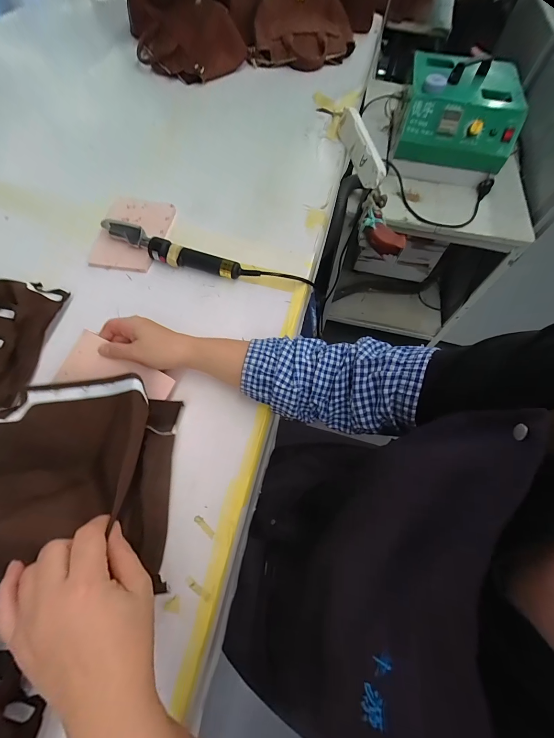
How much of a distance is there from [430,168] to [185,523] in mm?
1088

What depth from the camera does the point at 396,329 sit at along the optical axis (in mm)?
1273

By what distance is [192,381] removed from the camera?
41.2cm

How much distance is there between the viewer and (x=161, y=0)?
844 millimetres

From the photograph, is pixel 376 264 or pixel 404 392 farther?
pixel 376 264

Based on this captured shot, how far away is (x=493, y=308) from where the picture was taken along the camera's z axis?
1.00 m

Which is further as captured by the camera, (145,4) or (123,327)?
(145,4)

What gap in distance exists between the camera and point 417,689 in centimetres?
17.3

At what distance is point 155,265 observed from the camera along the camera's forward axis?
1.743 feet

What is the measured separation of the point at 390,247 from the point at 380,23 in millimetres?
1027

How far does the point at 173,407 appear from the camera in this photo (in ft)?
1.31

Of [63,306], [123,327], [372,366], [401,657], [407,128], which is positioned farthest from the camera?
[407,128]

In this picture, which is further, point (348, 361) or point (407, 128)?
point (407, 128)

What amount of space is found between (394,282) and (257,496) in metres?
1.15

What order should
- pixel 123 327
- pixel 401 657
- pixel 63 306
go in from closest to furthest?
pixel 401 657, pixel 123 327, pixel 63 306

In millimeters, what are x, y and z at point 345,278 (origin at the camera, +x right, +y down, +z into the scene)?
(297, -395, 1315)

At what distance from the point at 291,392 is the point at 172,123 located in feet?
4.00

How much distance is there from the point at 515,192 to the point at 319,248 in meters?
0.70

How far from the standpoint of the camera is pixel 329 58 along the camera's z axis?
3.013 ft

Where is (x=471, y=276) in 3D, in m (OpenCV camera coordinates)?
(0.698, -0.331, 1.081)

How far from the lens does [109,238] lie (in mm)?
545

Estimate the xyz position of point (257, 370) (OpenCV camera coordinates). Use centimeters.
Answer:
(-2.6, 0.2, 38.8)

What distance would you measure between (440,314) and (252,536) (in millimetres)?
1104
